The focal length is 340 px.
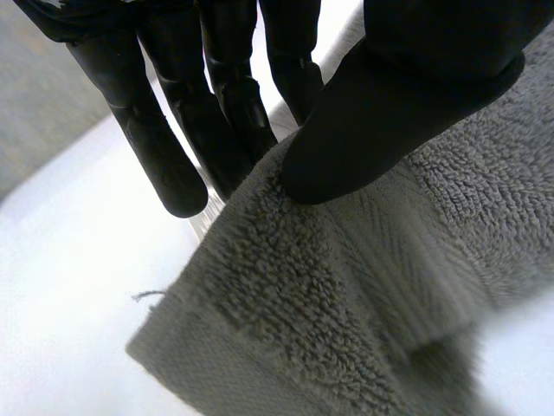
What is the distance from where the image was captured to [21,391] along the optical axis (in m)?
0.28

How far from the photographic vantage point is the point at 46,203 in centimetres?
49.8

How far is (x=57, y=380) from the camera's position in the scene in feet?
0.88

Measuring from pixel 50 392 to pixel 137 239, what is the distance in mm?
141

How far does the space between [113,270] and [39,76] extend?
16.63 inches

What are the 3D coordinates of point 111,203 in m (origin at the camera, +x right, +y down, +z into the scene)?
(-0.201, -0.009, 0.408)

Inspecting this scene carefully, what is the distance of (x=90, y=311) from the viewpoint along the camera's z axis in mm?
301

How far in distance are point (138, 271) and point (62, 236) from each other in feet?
0.57

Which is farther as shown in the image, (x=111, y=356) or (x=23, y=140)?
(x=23, y=140)

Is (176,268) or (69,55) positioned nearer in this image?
(176,268)

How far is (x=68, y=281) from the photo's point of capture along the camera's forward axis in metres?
0.35

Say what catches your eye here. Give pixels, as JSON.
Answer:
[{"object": "flat woven band", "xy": [407, 261]}, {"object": "loose thread", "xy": [150, 293]}]

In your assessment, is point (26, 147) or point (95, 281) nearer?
point (95, 281)

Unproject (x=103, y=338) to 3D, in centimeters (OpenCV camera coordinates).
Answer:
(-14.2, 10.4, 27.4)

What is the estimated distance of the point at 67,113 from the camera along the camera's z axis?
590 millimetres

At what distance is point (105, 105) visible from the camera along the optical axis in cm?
61.1

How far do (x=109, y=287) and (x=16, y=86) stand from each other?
17.29 inches

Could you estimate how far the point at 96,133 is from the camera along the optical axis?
1.942 ft
